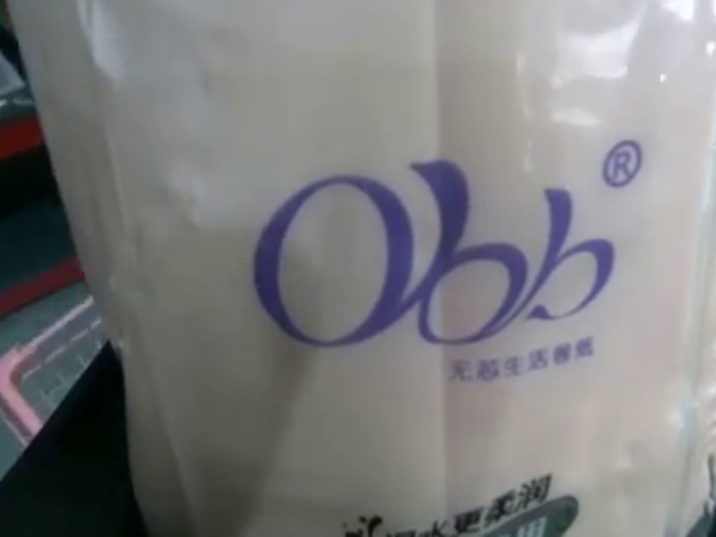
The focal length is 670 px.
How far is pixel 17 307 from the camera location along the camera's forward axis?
46.19 inches

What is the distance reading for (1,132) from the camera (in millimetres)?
858

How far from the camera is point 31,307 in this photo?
1.235 meters

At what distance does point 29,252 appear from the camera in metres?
1.183

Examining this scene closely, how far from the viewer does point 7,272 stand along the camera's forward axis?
1.157 m

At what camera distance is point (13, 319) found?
1.216m
